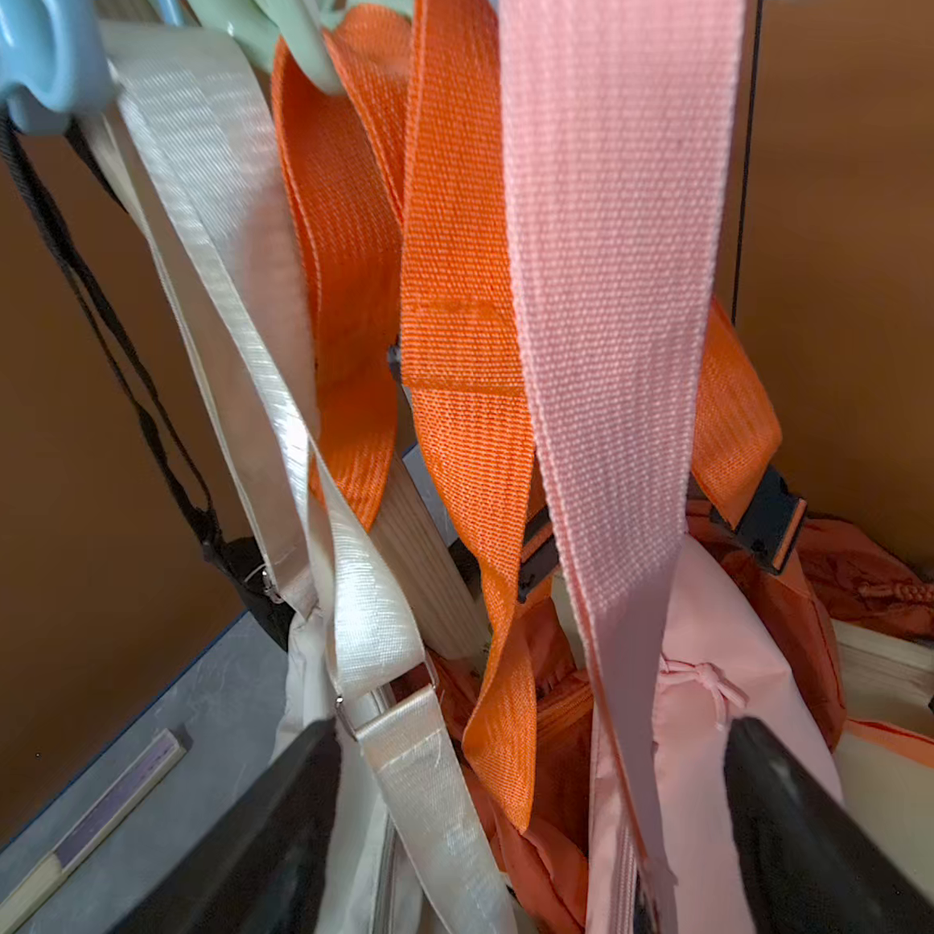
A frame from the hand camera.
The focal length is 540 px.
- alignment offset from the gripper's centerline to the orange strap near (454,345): 0.9 inches to the left, then 1.8 inches up
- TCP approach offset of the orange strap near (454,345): 3.0 inches
